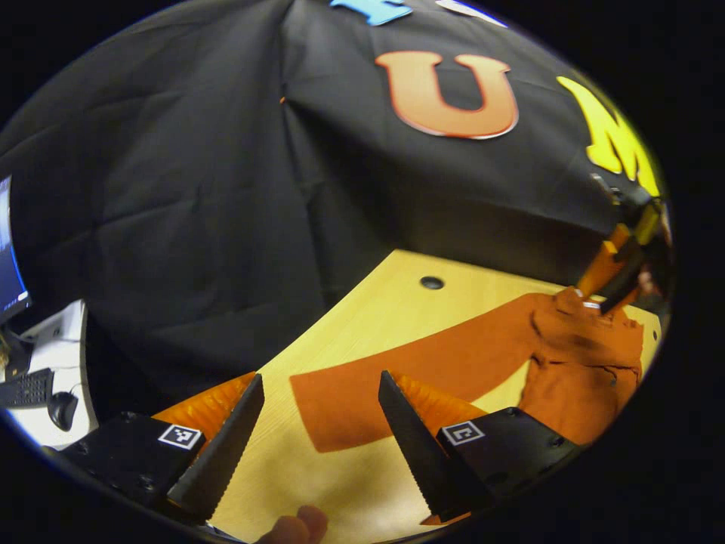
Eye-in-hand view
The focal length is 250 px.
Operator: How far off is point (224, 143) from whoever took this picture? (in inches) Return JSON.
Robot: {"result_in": 16.3}
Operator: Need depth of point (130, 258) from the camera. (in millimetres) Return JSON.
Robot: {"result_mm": 378}
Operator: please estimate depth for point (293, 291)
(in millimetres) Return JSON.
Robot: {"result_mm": 658}
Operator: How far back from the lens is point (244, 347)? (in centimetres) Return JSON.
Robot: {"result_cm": 64.1}
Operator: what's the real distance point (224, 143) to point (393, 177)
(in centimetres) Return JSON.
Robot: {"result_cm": 40.0}
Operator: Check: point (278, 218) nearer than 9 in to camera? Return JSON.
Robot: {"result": false}
